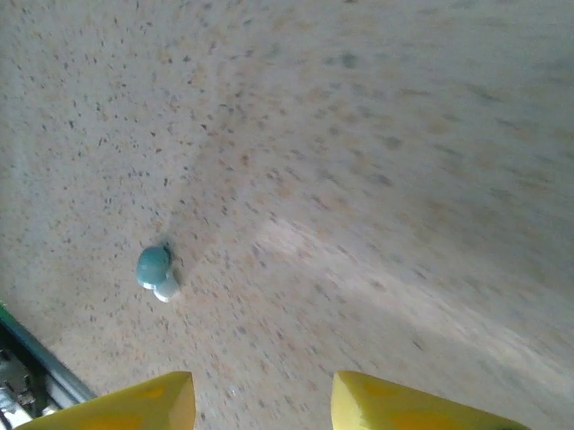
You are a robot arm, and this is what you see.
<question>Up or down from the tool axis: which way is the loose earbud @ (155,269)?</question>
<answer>Down.</answer>
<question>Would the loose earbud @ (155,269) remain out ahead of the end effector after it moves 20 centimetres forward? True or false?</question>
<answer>False.</answer>
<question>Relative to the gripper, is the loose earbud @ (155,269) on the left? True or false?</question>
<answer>True.</answer>
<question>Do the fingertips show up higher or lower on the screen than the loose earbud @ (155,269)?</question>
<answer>Lower.</answer>
